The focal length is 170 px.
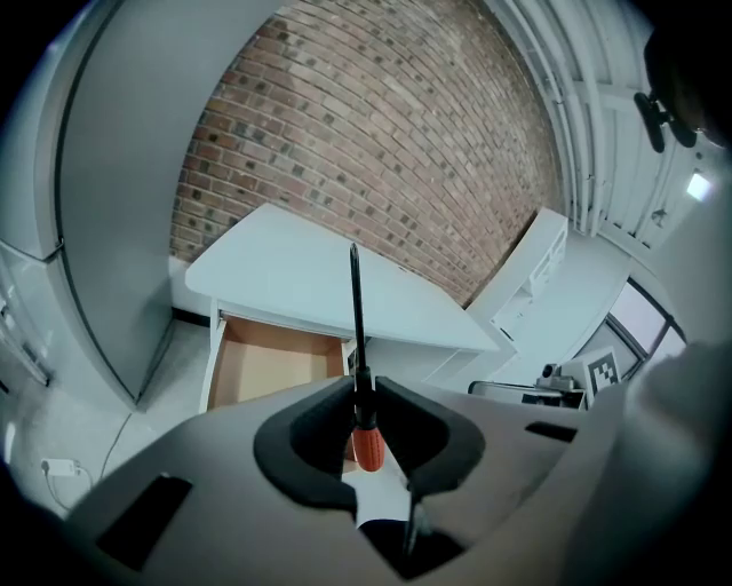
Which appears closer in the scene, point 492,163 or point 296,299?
point 296,299

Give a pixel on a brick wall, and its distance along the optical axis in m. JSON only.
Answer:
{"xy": [378, 137], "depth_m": 0.598}

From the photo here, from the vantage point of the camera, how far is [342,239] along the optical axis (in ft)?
2.56

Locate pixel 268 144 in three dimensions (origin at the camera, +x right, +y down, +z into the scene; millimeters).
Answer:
(-371, -568, 491)

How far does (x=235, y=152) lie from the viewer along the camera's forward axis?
460 mm

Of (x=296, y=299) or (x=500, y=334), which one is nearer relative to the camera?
(x=296, y=299)

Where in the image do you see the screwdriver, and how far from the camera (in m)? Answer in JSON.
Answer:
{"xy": [366, 441], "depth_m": 0.110}

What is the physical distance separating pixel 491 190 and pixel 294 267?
1.32 metres

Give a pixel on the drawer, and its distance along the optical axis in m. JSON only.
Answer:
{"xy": [275, 364], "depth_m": 0.399}

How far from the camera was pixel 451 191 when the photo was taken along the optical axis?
2.805 feet

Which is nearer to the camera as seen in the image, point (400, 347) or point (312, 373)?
point (312, 373)

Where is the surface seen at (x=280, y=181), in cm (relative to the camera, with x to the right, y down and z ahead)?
(-34.2, -45.4, 59.4)

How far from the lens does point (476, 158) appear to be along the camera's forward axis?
0.76 metres

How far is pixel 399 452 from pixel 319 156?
84.5cm

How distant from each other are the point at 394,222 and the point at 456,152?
538 millimetres

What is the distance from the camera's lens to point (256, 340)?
0.38m

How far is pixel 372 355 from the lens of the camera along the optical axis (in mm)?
1140

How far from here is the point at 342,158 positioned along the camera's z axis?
2.021 feet

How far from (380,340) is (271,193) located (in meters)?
1.01

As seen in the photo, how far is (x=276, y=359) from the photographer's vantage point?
0.41 m
